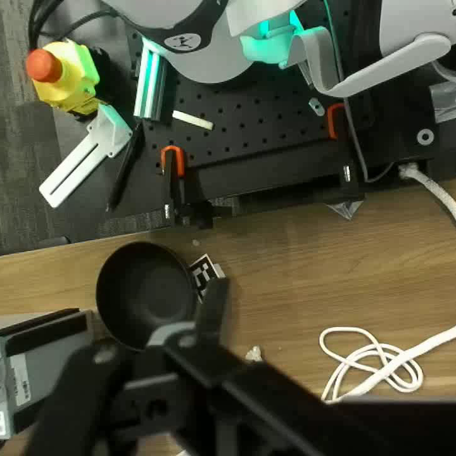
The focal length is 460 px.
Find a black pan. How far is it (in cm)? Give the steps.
Location: (144, 289)
Endpoints: (100, 316), (185, 266)
Size in pixels = sqrt((185 - 100)^2 + (316 - 266)^2) = 99 px
Real size: about 15.4 cm
Distance from the camera = focal length * real size / size in pixels = 460 * 15.4 / 99 = 71.6 cm
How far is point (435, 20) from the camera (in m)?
0.382
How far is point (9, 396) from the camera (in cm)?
62.5
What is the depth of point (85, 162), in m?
0.698
